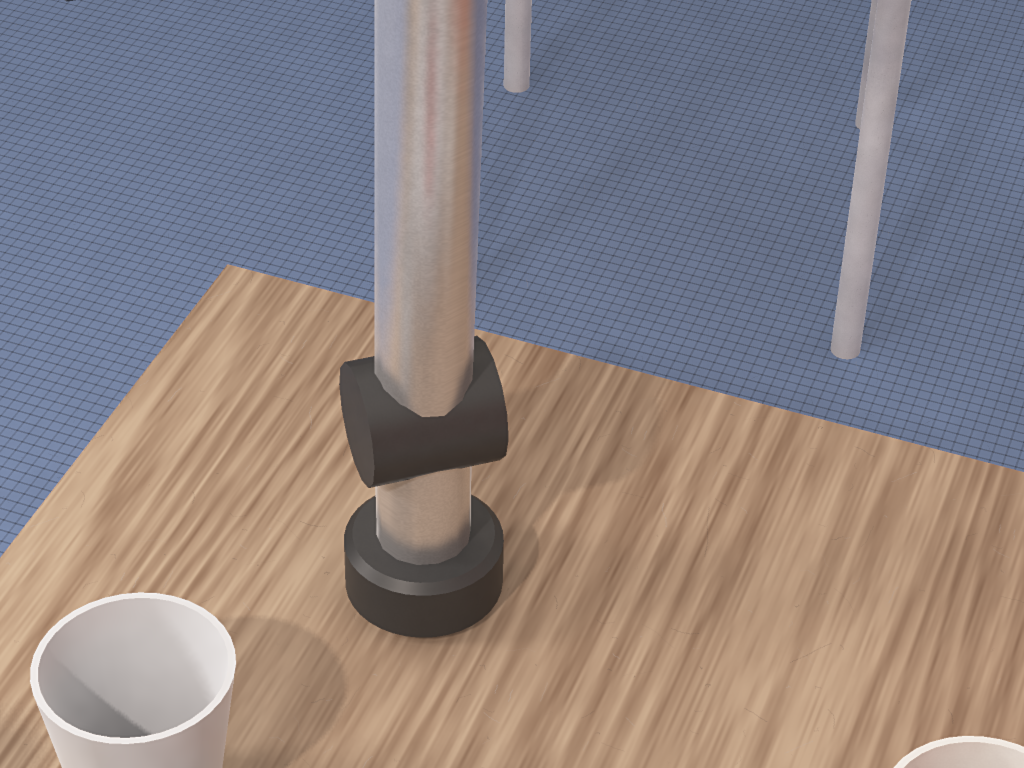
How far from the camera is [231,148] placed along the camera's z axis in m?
2.56

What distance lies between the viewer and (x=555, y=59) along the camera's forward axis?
269.8cm

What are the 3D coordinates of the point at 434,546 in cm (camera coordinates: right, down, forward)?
(-3.4, 7.2, 109.0)

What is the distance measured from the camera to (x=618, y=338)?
2.34m

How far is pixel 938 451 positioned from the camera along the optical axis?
3.975ft

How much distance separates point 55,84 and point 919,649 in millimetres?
1732

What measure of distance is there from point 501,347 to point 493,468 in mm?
92

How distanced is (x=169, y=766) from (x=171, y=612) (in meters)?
0.07

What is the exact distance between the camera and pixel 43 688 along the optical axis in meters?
0.98

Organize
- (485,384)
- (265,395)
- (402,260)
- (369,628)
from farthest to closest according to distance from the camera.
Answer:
1. (265,395)
2. (369,628)
3. (485,384)
4. (402,260)

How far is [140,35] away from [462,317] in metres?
1.79

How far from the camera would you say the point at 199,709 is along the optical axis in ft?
3.37

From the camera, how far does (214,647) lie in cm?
100.2

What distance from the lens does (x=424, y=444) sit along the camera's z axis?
1.04 metres

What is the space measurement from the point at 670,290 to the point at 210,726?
1468mm

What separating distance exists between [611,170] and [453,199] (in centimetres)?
159.8

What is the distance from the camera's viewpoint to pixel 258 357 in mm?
1256

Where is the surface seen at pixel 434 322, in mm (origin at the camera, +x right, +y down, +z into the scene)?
(-32, -25, 1000)

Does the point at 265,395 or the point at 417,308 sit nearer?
the point at 417,308

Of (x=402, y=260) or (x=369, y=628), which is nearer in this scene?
(x=402, y=260)

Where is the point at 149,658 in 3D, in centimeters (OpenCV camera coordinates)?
(-15.1, 11.5, 102.5)

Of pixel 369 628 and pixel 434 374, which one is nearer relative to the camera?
pixel 434 374

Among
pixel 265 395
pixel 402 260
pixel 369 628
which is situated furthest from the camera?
pixel 265 395
